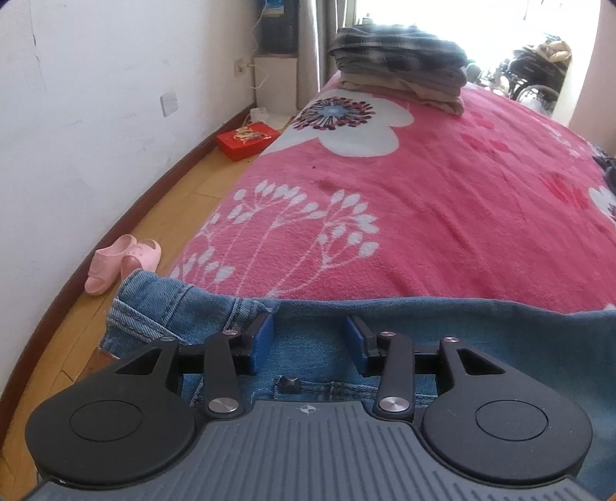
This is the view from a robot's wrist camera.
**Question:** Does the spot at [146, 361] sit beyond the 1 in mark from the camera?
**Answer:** yes

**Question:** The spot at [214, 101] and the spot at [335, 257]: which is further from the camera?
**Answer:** spot at [214, 101]

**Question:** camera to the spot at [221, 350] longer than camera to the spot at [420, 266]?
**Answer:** no

